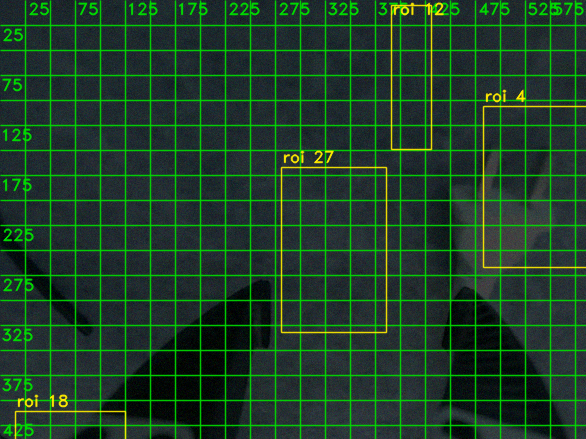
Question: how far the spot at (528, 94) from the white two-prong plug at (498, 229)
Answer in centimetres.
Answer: 3.5 cm

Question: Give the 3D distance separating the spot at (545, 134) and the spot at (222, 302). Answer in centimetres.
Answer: Best guess: 9.2 cm.

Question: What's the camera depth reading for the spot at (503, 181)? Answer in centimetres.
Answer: About 10.8 cm.

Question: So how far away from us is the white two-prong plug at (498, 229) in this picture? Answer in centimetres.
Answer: Roughly 11.0 cm from the viewpoint.

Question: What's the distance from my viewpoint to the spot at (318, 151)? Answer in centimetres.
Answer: 10.4 cm, roughly.

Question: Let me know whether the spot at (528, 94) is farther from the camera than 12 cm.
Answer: no

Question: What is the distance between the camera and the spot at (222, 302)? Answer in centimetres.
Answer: 11.1 cm or so.

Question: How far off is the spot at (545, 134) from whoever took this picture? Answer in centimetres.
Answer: The camera is 10.1 cm from the spot at (545, 134).

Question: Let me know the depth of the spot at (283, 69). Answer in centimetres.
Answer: About 9.4 cm.

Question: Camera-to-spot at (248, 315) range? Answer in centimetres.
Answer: Depth: 10.9 cm.

